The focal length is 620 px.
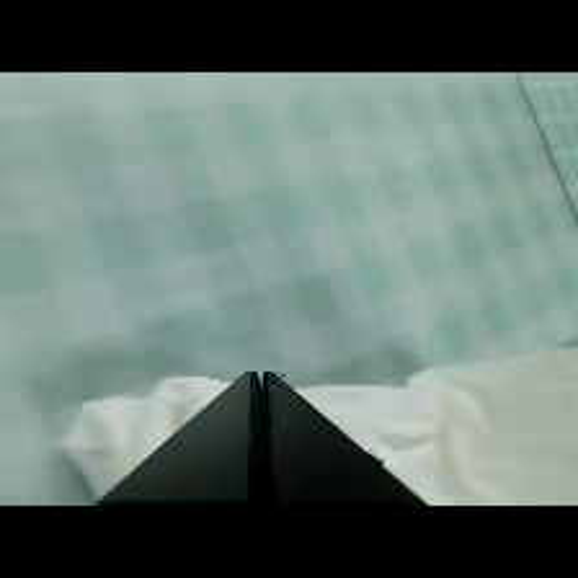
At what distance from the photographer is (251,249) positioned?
50.2 cm

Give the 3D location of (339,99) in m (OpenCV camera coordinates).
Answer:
(0.067, -0.193, 0.597)

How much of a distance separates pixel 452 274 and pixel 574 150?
0.339 metres

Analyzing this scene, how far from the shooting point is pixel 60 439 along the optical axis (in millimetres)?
394

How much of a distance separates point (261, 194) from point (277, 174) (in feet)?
0.091

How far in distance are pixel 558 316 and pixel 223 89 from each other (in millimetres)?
463

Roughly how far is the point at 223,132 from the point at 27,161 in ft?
0.533

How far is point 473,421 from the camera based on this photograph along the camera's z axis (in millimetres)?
587

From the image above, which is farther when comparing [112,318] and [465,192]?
[465,192]

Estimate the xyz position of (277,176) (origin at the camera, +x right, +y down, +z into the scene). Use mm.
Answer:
(7, -105, 533)

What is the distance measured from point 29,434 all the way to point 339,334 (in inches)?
10.33

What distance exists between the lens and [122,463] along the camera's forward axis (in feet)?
1.351

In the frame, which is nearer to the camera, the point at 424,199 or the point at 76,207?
the point at 76,207

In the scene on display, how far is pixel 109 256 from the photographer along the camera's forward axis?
0.435m

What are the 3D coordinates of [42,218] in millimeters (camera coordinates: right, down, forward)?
(-152, -54, 414)

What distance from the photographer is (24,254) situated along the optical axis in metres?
0.403

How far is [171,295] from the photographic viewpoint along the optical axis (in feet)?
1.493

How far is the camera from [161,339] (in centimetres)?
44.4

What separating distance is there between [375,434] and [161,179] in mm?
276

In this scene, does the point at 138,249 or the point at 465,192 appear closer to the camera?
the point at 138,249

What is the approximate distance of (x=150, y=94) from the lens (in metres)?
0.479
